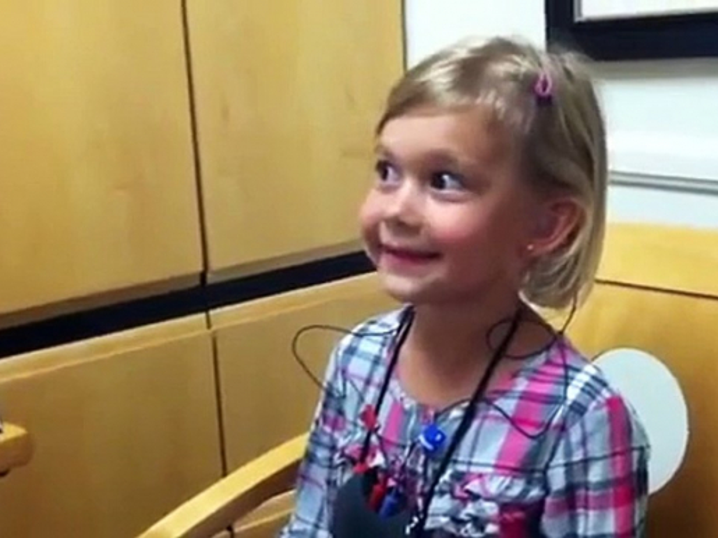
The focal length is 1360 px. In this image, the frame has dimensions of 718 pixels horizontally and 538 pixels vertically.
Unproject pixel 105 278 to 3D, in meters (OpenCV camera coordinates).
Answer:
(-0.32, 0.01, 1.73)

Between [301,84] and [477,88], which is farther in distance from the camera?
[301,84]

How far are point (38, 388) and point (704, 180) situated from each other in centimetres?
84

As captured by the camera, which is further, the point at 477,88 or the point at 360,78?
the point at 360,78

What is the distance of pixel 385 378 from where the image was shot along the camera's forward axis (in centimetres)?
129

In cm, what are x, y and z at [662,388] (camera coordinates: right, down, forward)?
(33, 13, 148)

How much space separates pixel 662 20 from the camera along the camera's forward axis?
1.56m

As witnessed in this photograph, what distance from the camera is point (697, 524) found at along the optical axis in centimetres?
128

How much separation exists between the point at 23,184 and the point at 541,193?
2.36 feet

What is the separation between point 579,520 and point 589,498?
0.07ft

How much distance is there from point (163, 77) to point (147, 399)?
1.38ft

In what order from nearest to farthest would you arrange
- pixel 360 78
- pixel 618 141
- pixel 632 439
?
pixel 632 439
pixel 618 141
pixel 360 78

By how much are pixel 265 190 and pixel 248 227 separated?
58 mm

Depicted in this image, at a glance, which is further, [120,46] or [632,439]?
[120,46]

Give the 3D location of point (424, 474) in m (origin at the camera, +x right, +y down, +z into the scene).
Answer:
(0.06, 0.18, 1.21)

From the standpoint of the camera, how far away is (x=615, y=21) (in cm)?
161

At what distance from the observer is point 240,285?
1.89m

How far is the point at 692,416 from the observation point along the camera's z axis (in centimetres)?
130

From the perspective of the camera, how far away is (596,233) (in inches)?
47.9

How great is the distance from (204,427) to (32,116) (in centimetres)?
49

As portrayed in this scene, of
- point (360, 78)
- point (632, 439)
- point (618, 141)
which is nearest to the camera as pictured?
point (632, 439)

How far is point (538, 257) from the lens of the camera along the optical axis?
121 centimetres

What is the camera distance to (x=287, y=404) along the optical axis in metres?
1.94
